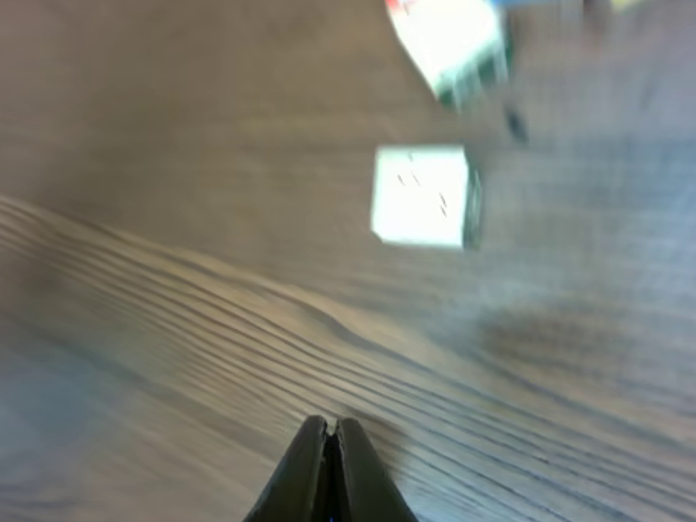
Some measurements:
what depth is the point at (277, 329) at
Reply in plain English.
Along the camera's viewing axis, the point at (277, 329) is 23.9 centimeters out.
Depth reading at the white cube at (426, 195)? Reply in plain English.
Seen from the camera, the white cube at (426, 195) lies at a depth of 17.8 centimeters.
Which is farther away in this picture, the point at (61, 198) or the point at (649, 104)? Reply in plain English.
Between the point at (61, 198) and the point at (649, 104), the more distant from the lens is the point at (61, 198).
